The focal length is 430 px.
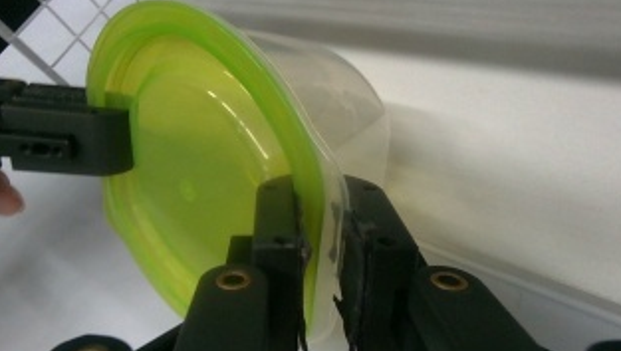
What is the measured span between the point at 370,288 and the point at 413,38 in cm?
15.9

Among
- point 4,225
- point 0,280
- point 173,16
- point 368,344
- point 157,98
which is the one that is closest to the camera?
point 368,344

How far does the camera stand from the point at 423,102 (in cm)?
18.5

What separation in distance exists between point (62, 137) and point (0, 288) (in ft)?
0.541

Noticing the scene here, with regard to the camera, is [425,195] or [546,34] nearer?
[425,195]

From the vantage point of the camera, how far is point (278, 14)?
9.95 inches

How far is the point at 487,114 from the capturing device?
173 mm

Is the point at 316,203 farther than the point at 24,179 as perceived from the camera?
No

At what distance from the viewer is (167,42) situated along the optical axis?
0.130 m

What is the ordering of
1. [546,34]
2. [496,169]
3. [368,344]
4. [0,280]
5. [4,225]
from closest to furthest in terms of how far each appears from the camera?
1. [368,344]
2. [496,169]
3. [546,34]
4. [0,280]
5. [4,225]

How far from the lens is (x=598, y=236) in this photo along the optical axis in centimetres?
13.7

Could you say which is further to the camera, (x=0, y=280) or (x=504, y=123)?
(x=0, y=280)

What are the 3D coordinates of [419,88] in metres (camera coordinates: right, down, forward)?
(0.046, -0.037, 0.190)

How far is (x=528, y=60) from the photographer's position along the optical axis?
0.179 m

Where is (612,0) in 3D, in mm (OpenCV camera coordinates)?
(117, -68, 182)

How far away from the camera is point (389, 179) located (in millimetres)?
172

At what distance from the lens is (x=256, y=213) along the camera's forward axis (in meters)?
0.087

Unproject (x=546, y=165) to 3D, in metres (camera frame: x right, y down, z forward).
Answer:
(0.080, -0.003, 0.154)

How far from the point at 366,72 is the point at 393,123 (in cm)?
3.5

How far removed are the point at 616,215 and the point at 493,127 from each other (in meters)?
0.049

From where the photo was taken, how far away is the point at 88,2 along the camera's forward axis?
398 mm

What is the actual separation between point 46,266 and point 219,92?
179 mm

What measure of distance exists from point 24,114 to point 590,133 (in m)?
0.187
